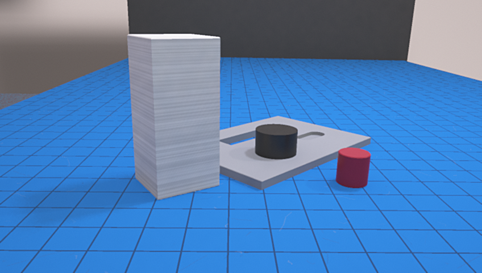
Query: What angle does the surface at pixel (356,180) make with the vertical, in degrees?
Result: roughly 0 deg
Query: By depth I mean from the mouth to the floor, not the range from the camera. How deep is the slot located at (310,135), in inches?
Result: roughly 0.2 inches
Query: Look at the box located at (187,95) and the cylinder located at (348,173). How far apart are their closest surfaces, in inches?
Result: roughly 4.7 inches
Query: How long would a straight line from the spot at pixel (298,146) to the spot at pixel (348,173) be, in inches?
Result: roughly 4.2 inches
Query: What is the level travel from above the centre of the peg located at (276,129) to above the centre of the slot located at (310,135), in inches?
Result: roughly 3.5 inches
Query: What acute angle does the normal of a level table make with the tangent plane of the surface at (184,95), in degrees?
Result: roughly 0 deg
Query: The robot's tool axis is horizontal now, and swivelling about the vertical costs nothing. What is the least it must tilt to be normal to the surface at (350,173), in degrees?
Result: roughly 0 deg
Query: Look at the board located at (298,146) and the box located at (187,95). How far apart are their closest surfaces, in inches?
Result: roughly 0.4 inches
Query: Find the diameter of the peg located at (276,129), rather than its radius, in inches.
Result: roughly 1.9 inches
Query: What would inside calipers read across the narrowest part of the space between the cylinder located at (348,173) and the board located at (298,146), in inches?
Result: roughly 1.3 inches
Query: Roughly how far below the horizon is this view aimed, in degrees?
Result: roughly 17 deg
